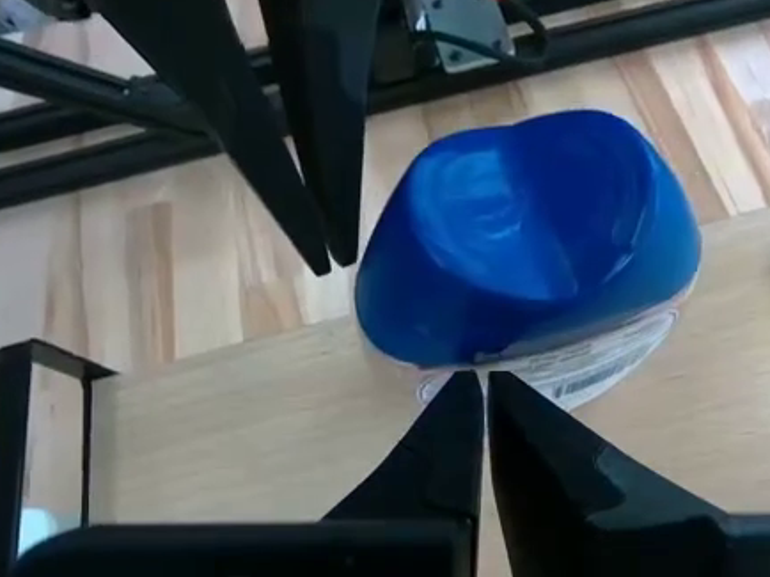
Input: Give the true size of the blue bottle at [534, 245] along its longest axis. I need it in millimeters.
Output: About 61 millimeters
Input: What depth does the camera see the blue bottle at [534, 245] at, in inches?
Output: About 3.8 inches
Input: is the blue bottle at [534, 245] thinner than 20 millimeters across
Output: No
